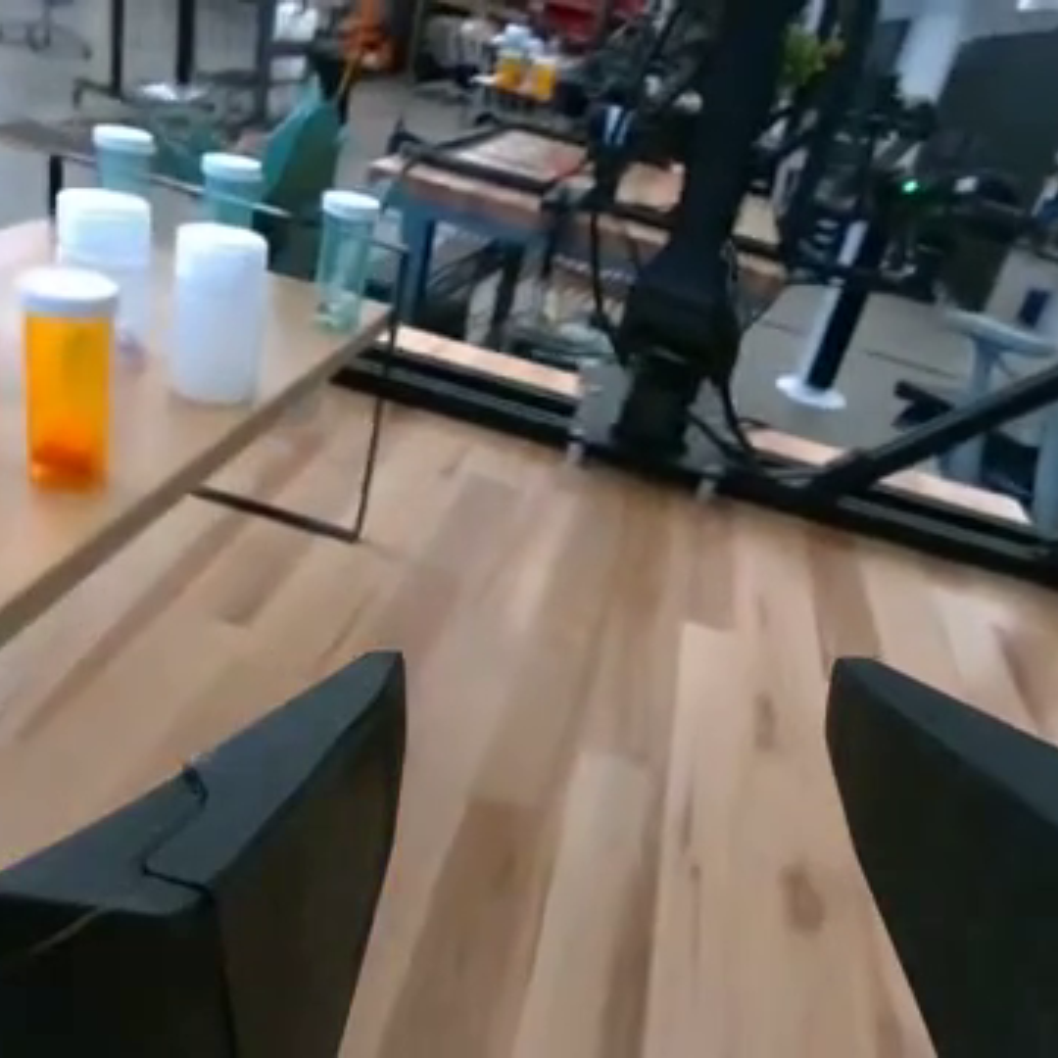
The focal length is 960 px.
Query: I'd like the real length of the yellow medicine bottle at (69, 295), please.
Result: Approximately 6.5 centimeters.
